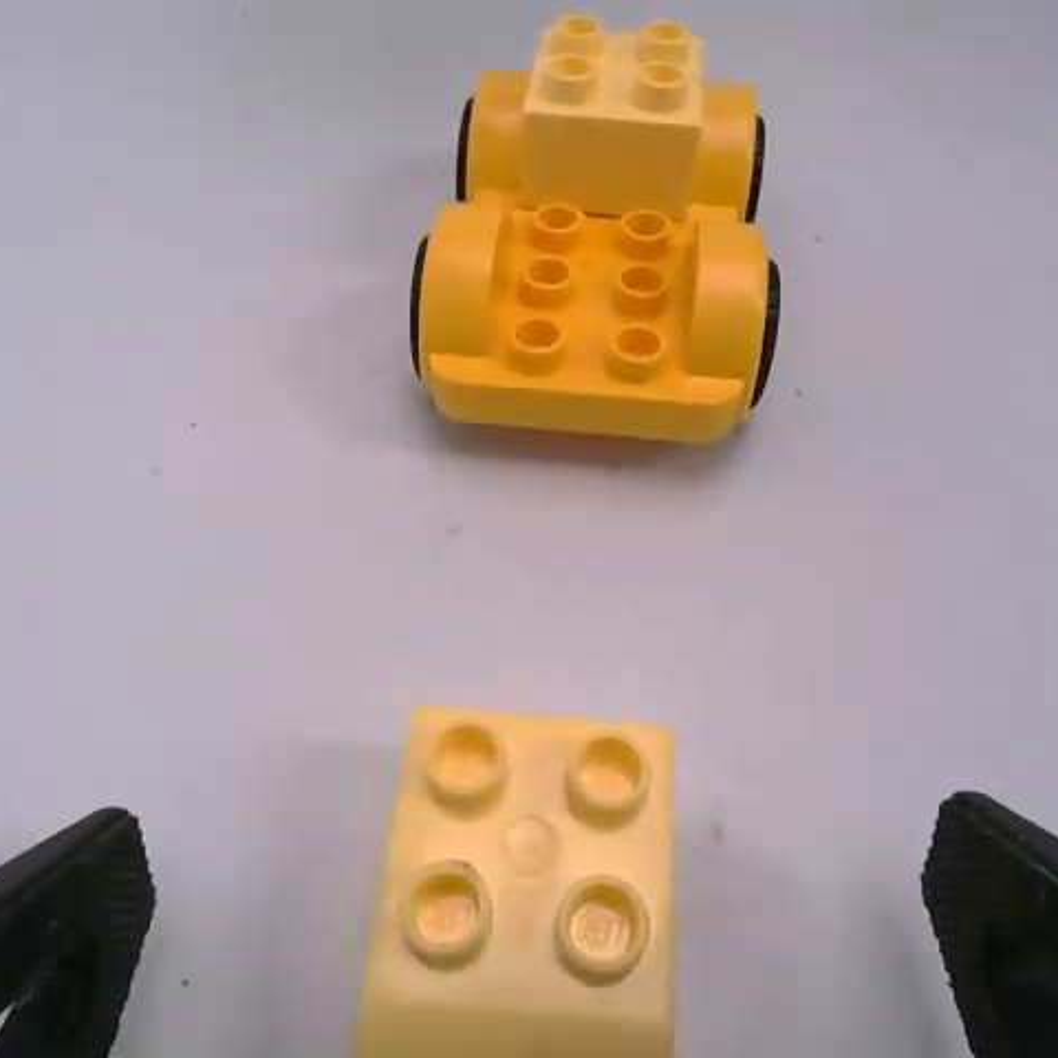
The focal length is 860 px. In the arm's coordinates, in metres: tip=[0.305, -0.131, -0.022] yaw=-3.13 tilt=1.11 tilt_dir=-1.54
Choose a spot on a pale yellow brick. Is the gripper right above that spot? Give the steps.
Pale yellow brick: pixel (609, 139)
Spot straight below the gripper: (539, 849)
Error right in the image ≈ 0.014 m
Error up in the image ≈ 0.118 m
Image right, in the arm's axes = (cos(yaw), sin(yaw)) = (cos(-3.13), sin(-3.13)) = (-1.000, -0.012)
Image up, in the arm's axes = (-sin(yaw), cos(yaw)) = (0.012, -1.000)
Move = error right · image right + error up · image up = 0.014 · (-1.000, -0.012) + 0.118 · (0.012, -1.000) = (-0.013, -0.118) m
Target = tip + move = (0.305, -0.131) + (-0.013, -0.118) = (0.292, -0.249) m
Distance to move = √((-0.013)² + (-0.118)²) = 0.119 m
Lined up (within 0.02 m)? 0.119 ≥ 0.02, so no
